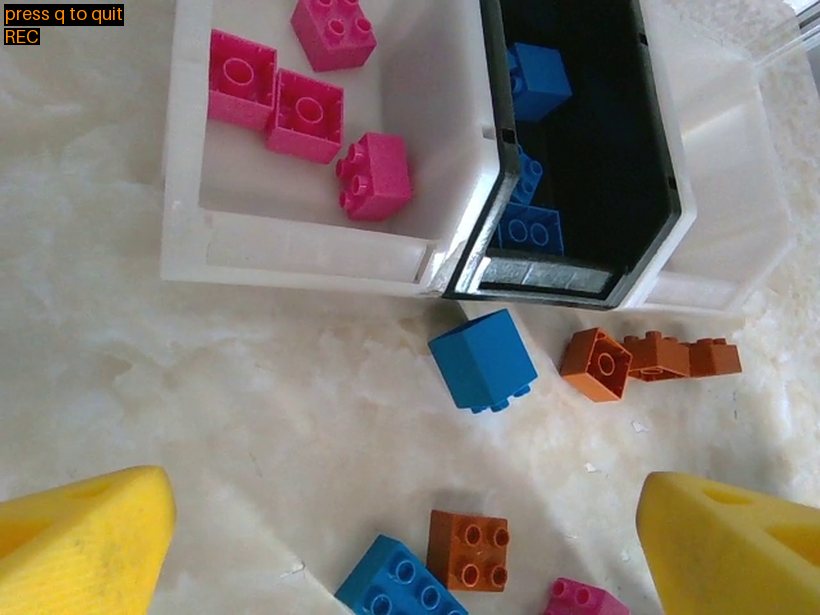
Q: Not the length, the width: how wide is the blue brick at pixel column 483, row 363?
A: ~4.3 centimeters
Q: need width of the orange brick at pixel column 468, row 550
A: ~3.6 centimeters
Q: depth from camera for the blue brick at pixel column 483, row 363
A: ~23.7 centimeters
